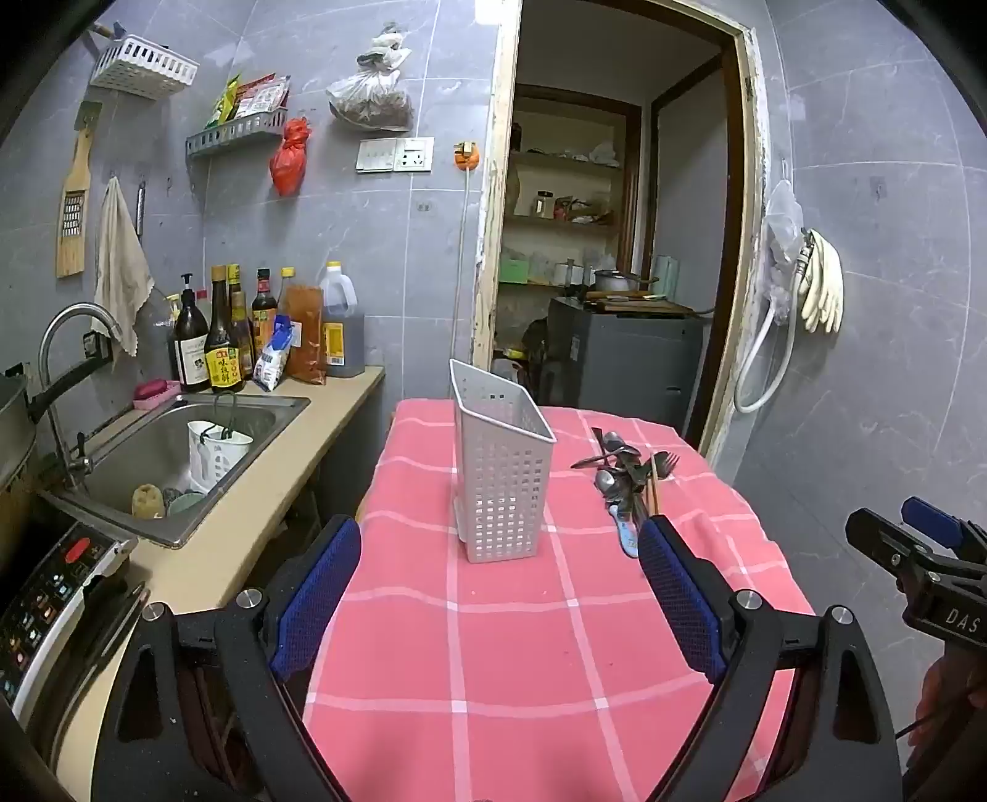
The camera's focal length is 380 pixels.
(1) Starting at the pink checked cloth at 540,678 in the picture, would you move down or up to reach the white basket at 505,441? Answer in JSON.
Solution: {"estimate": "up"}
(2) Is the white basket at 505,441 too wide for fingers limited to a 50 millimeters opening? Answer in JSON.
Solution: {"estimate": true}
